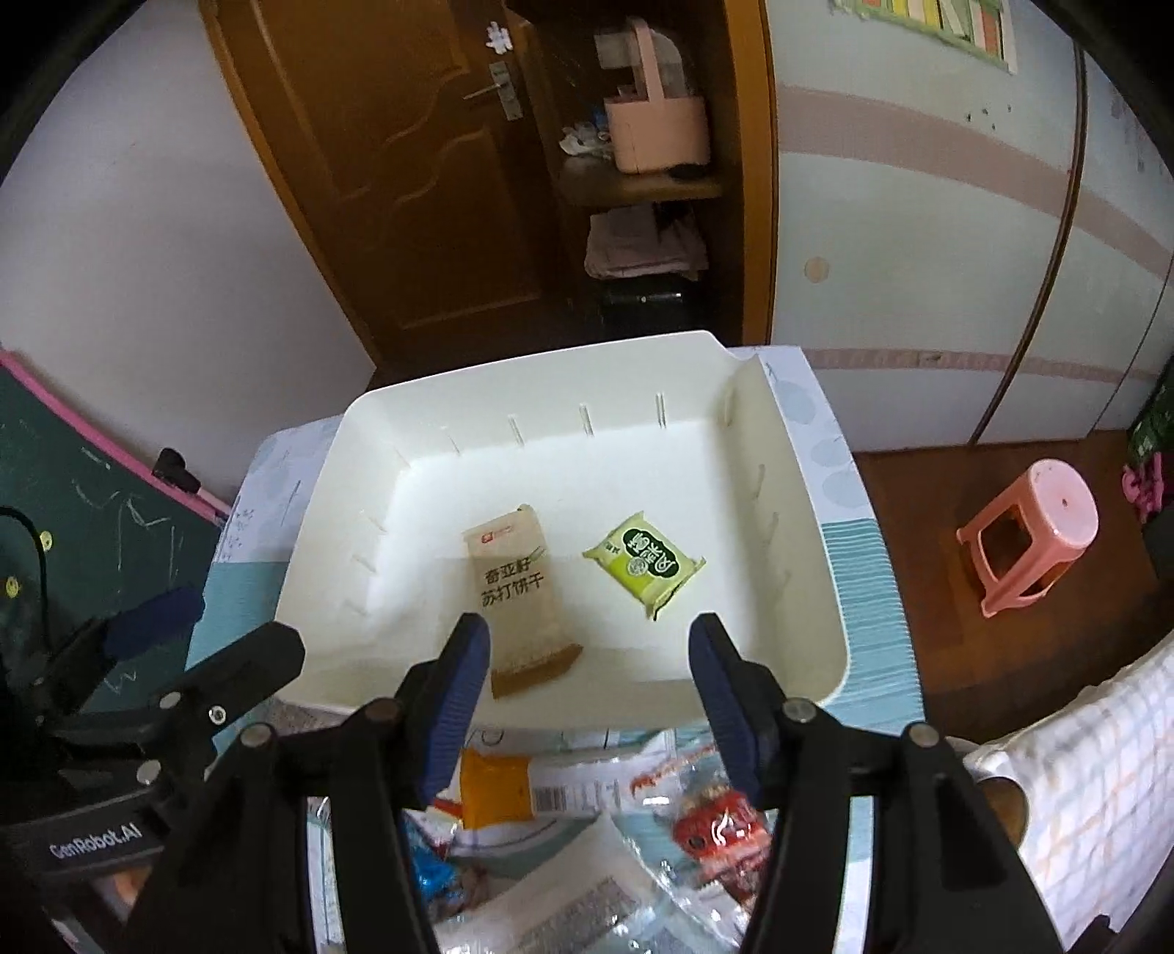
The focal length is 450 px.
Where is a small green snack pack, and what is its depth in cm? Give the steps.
Position in the image: (646, 563)
Opposite edges: (620, 585), (665, 537)
Size in the image = √((665 − 620)² + (585 − 537)²) = 66 px
Actual size ≈ 4.2 cm
Depth = focal length × actual size / size in the image = 450 × 4.2 / 66 = 28.6 cm
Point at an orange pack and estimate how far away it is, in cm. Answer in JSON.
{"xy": [496, 797], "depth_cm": 21.7}
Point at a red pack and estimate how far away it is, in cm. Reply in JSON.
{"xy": [716, 826], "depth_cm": 17.6}
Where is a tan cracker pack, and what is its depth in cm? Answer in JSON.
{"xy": [518, 588], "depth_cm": 29.3}
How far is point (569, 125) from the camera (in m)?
0.881
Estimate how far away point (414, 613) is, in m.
0.314
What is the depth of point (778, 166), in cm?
49.4
